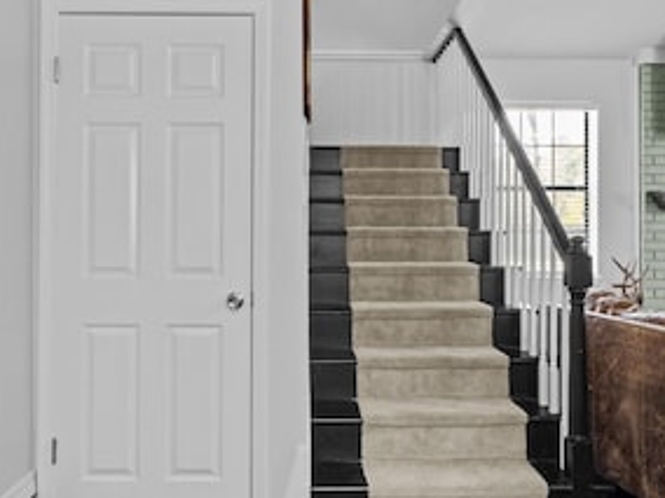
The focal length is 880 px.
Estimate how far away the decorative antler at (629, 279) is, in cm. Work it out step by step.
Opposite edges: (612, 258), (640, 306)
Real size ≈ 45.3 cm
Size in the image = √((640 - 612)² + (306 - 258)²) = 56 px
Distance = focal length × real size / size in the image = 880 × 45.3 / 56 = 711.9 cm
